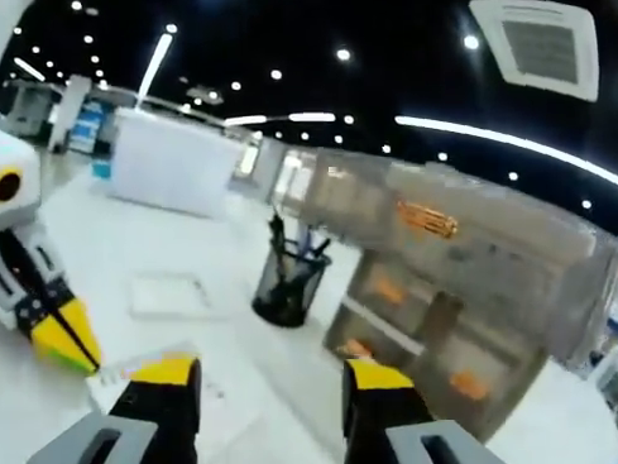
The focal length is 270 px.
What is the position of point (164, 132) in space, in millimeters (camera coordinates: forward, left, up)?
(598, 372, 268)

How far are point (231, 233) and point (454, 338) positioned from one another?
2.079ft

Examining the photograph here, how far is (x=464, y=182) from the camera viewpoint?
119mm

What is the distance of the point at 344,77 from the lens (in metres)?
3.387

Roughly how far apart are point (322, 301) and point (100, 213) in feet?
1.661

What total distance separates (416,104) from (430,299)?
12.928ft

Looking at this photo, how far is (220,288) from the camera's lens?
1.224ft

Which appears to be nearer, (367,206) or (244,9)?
(367,206)

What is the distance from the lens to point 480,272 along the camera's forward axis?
108 mm

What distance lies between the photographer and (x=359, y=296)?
0.285 meters

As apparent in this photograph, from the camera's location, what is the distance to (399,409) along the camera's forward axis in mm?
66

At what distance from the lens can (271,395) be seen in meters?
0.204

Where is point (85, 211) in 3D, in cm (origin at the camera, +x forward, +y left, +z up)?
(41.9, 46.7, 4.6)

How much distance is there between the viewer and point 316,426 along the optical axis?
0.182 m

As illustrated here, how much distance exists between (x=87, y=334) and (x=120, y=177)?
618 mm

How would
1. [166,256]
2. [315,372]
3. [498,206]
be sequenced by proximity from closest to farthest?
1. [498,206]
2. [315,372]
3. [166,256]

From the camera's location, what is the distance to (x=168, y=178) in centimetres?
66.3

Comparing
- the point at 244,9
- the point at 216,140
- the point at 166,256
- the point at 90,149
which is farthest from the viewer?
the point at 90,149

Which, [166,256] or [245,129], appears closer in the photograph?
[166,256]

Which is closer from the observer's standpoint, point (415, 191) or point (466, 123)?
point (415, 191)

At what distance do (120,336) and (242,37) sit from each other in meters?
3.912

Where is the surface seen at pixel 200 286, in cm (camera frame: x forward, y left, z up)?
(32.9, 14.3, -7.3)

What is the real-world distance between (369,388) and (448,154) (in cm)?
547.1
